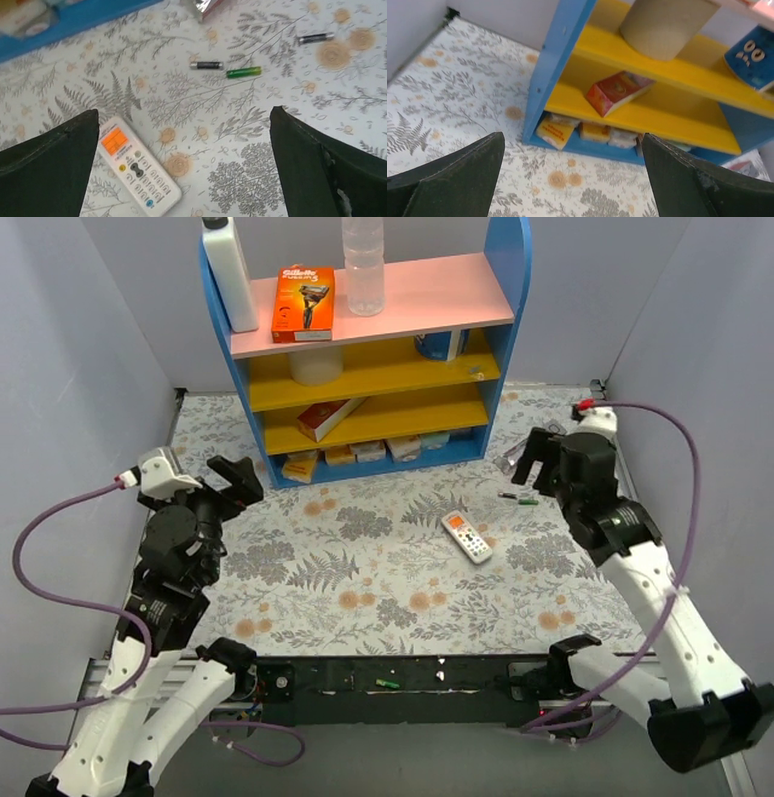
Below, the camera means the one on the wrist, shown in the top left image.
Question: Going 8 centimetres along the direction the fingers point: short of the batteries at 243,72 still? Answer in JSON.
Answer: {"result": true}

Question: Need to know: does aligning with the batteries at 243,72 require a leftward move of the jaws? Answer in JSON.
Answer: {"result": false}

